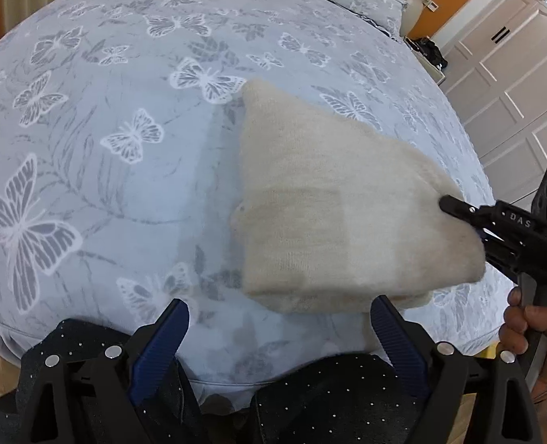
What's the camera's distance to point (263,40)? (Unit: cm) About 42.9 centimetres.
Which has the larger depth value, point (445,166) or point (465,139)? Point (465,139).
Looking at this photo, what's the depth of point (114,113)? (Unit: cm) About 23.8 centimetres.
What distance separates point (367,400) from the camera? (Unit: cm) About 17.2 centimetres.
